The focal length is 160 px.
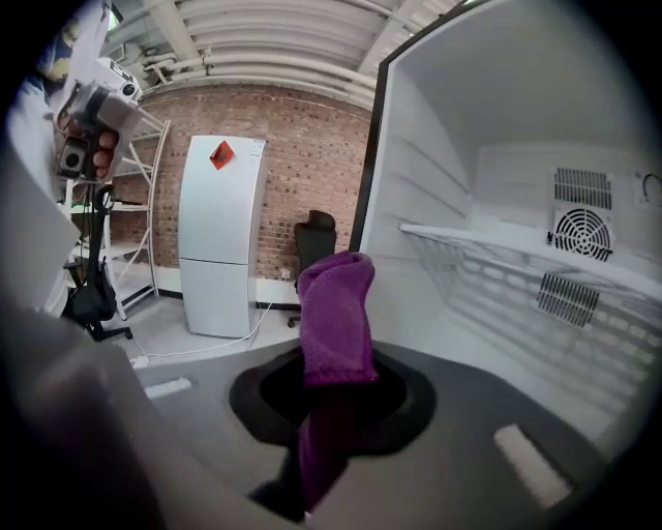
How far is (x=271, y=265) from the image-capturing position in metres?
1.559

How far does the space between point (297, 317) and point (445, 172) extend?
1573 millimetres

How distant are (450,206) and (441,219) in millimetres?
29

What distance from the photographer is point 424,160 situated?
0.136 meters

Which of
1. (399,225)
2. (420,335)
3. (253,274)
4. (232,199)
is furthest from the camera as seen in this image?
(253,274)

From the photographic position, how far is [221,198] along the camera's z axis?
79.6cm

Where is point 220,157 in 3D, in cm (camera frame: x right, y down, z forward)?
(-69.8, -64.2, 72.5)

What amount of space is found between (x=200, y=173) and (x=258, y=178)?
37.5cm

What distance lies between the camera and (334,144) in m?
1.403

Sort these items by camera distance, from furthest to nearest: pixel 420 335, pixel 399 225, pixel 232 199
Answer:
pixel 232 199
pixel 420 335
pixel 399 225

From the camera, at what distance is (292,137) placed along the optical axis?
1.283 m

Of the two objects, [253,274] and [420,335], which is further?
[253,274]

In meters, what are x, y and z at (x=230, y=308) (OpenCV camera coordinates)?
(-0.749, 0.333, 0.974)

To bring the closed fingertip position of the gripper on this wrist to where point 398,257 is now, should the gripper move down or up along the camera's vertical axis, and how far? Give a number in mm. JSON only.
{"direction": "up", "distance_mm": 59}

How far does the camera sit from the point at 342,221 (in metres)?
1.635

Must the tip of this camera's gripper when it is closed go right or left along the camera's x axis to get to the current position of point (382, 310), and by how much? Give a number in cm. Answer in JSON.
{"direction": "right", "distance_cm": 6.0}

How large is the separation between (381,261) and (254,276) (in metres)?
1.420

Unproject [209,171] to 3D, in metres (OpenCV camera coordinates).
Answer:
(-0.766, -0.558, 0.724)

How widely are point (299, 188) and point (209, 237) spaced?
3.118 feet

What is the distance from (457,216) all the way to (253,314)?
5.068ft

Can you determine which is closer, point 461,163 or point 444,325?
point 461,163

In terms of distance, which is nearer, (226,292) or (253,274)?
(226,292)

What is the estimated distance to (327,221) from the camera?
139.3cm

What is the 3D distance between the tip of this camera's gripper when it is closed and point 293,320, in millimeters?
1464

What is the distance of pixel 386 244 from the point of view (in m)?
0.144

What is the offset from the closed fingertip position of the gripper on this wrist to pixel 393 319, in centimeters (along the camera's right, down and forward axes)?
(7.9, 1.6, 7.2)

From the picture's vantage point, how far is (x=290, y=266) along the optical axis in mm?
1611
